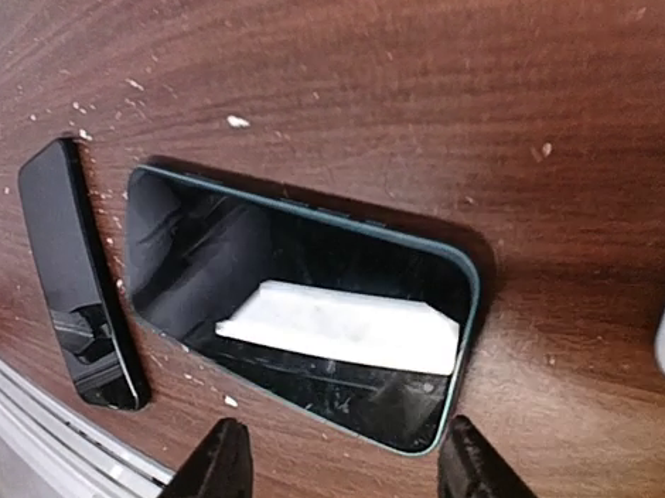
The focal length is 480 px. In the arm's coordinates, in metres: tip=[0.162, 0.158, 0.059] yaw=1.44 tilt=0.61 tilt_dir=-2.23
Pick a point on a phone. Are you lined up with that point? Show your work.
Phone: pixel (68, 253)
Where the gripper would land if lowered straight down: (424, 355)
Gap right in the image ≈ -0.189 m
Gap up in the image ≈ 0.004 m
Image right, in the arm's axes = (cos(yaw), sin(yaw)) = (cos(1.44), sin(1.44)) = (0.130, 0.991)
Image up, in the arm's axes = (-sin(yaw), cos(yaw)) = (-0.991, 0.130)
Move = gap right × image right + gap up × image up = -0.189 × (0.130, 0.991) + 0.004 × (-0.991, 0.130) = (-0.029, -0.187) m
Target = tip + move = (0.162, 0.158) + (-0.029, -0.187) = (0.133, -0.029) m
Length of the move = √((-0.029)² + (-0.187)²) = 0.189 m
Lined up (within 0.02 m)? 0.189 ≥ 0.02, so no
